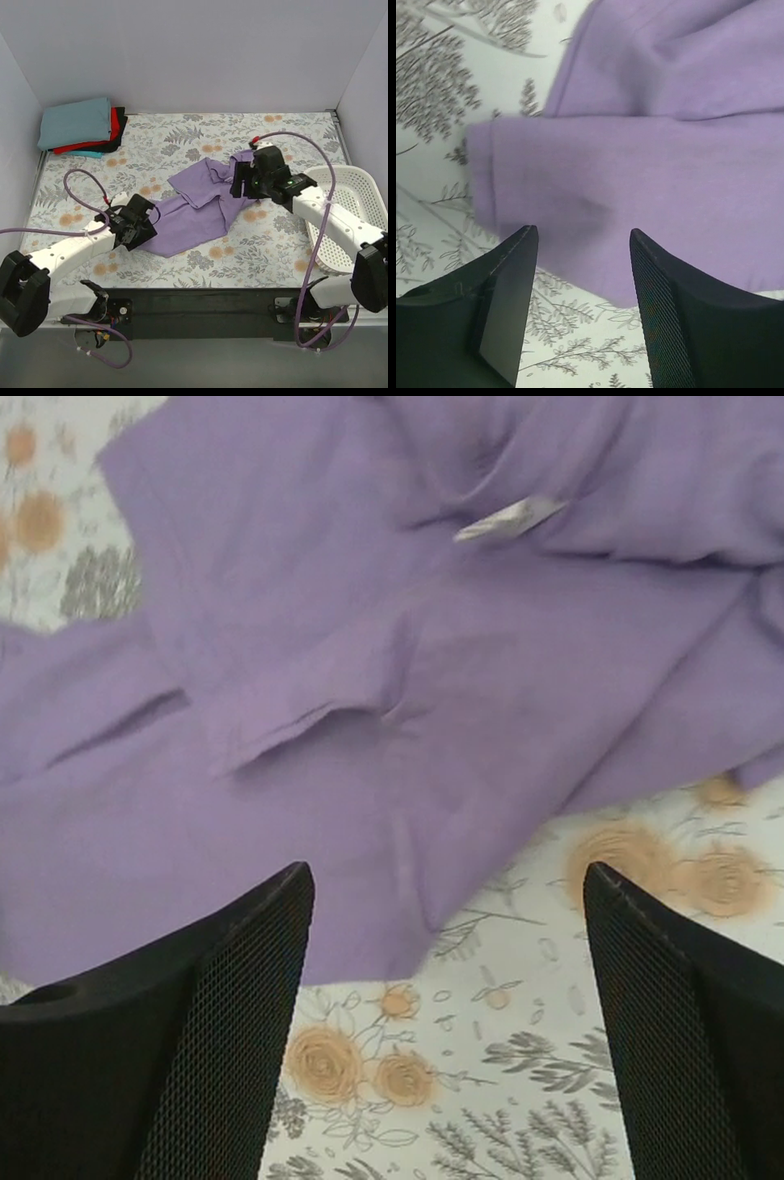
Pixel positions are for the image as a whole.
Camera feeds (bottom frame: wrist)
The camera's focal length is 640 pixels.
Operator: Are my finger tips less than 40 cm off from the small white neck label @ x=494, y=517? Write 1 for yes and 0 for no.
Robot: 1
